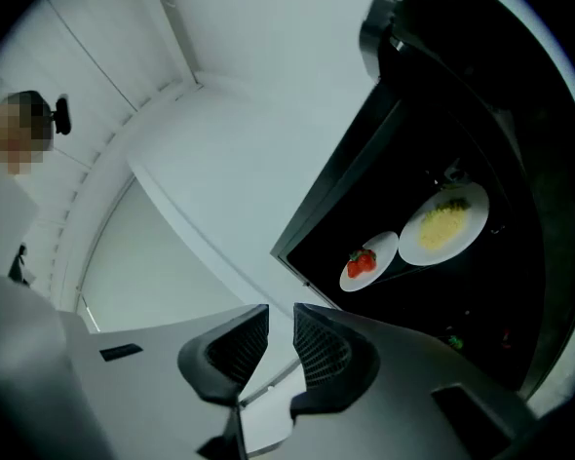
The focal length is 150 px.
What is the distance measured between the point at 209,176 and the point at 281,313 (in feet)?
2.861

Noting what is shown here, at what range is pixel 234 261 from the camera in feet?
2.373

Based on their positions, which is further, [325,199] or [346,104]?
[346,104]

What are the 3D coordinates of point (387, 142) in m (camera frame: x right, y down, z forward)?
(0.081, -0.071, 0.096)

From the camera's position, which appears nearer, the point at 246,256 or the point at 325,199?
the point at 325,199

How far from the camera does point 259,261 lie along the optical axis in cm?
72.5

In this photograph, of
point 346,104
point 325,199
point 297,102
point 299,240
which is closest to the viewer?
point 325,199

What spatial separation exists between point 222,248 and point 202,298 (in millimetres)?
440

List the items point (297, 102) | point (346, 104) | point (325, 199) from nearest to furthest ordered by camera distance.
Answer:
point (325, 199) → point (346, 104) → point (297, 102)

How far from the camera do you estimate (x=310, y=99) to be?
66.8 centimetres

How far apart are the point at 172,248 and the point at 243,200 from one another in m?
0.665

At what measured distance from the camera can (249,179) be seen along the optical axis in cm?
78.6

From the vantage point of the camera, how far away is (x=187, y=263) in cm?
87.4

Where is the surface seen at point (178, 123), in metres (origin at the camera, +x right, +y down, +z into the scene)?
(-0.891, -0.889, 0.890)

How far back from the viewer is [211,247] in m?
0.730

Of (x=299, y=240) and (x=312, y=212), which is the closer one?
(x=312, y=212)

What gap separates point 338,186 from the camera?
0.479 feet

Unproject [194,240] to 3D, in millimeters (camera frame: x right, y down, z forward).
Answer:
(-516, 56, 733)

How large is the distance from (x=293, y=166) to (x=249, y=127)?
1.423 ft

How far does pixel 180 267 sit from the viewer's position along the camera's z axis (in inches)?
34.18

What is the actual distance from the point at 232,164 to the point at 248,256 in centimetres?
55.1

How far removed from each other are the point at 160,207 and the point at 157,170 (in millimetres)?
315

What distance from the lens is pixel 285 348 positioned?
2.149 feet
